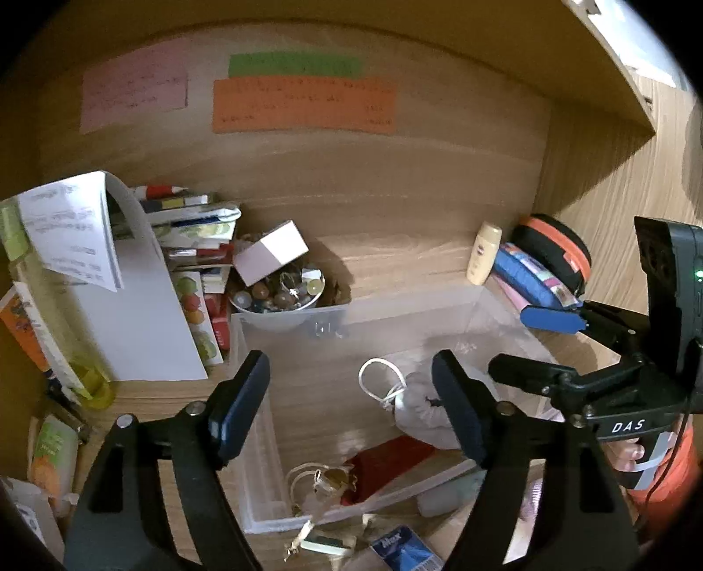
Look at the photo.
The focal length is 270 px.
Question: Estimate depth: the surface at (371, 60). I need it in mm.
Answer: 227 mm

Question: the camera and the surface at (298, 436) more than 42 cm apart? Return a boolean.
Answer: false

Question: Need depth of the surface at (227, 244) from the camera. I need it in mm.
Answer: 189 mm

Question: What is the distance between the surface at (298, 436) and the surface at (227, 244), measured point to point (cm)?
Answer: 16.4 cm

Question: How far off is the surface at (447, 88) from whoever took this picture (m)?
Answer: 0.265 m

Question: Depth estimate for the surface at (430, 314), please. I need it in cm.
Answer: 26.6 cm

